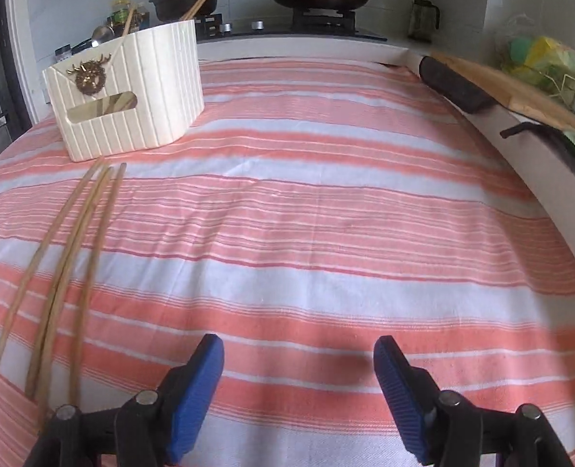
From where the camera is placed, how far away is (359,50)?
56.3 cm

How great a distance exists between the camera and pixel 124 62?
21.1cm

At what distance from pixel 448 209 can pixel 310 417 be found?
17.3cm

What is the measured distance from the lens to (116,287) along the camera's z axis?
0.502ft

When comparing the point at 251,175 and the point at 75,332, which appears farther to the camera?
the point at 251,175

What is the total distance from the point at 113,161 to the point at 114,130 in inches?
1.30

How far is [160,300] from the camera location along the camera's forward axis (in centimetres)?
14.6

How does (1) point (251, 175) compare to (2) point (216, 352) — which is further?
(1) point (251, 175)

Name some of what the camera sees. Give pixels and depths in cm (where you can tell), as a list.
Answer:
- holder [129,86]: 22.9 cm
- spoon [102,34]

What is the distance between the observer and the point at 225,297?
14.7 cm

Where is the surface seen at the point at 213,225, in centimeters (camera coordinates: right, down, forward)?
(-4.7, -0.5, 18.8)

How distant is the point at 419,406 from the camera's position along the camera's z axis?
0.215 ft

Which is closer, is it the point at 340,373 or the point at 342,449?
the point at 342,449

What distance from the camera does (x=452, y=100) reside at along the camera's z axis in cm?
34.9

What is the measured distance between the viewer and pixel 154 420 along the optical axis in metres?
0.062

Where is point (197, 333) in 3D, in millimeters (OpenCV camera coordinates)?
(-44, 47, 132)

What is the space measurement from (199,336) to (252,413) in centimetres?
4.6

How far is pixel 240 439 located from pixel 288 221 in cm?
12.9
